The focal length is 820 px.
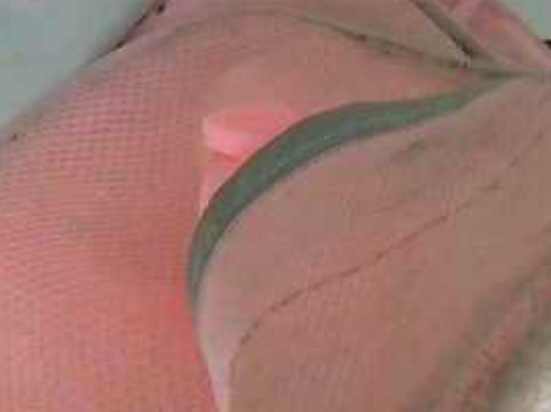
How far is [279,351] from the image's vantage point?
0.089m

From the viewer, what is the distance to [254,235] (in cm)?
10.8

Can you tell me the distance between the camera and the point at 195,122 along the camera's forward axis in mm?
178

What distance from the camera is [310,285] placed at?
0.092 meters

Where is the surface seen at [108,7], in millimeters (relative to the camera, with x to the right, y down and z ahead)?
(-41, -48, 206)

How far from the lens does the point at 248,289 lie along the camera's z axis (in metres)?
0.101

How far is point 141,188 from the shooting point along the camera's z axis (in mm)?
172

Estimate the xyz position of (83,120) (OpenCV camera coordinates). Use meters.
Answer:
(-0.041, -0.018, 0.179)

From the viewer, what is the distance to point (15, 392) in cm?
15.2

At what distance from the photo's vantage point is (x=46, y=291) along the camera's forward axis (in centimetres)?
16.1

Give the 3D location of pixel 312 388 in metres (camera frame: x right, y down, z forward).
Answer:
(0.004, 0.018, 0.081)

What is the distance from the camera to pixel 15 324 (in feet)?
0.521
